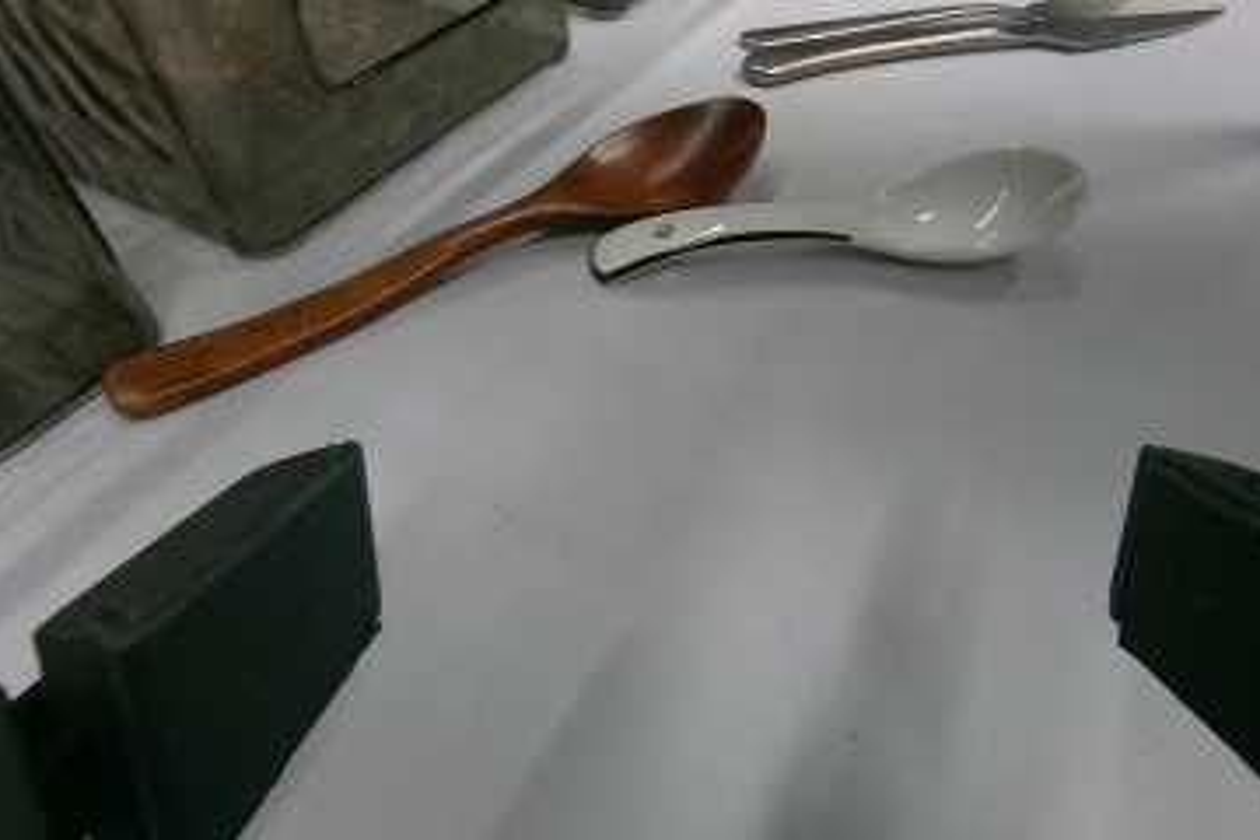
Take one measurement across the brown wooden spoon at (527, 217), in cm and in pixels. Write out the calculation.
Physical span ≈ 17.8 cm
Opposite edges: (102, 383), (765, 126)
Span in pixels = √((765 - 102)² + (383 - 126)²) = 711 px
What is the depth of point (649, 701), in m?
0.132
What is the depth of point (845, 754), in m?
0.128
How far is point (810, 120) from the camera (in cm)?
25.9
